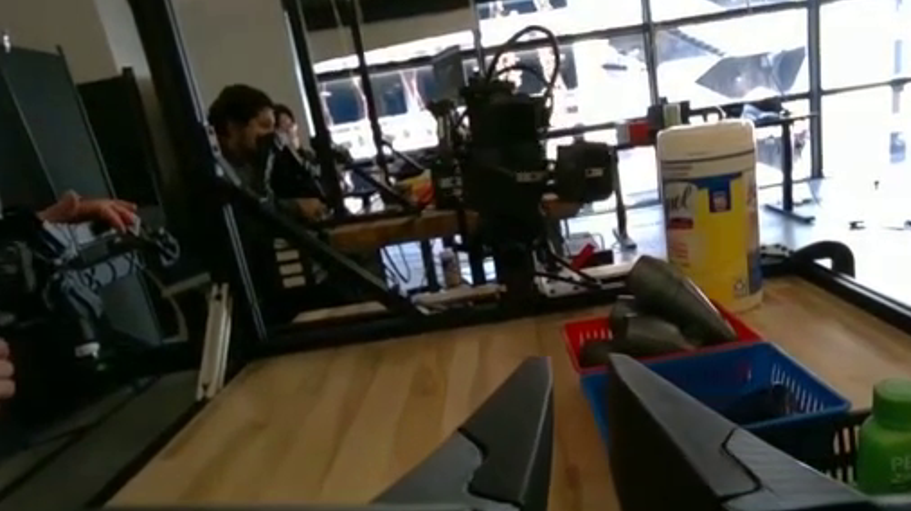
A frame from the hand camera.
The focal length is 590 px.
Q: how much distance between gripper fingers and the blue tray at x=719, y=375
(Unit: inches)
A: 14.9 inches
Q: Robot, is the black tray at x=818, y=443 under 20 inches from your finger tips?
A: yep
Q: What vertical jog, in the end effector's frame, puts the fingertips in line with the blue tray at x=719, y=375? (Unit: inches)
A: 6.6 inches down
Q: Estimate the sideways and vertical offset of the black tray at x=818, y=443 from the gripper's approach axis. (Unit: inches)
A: 6.3 inches to the right, 6.0 inches down
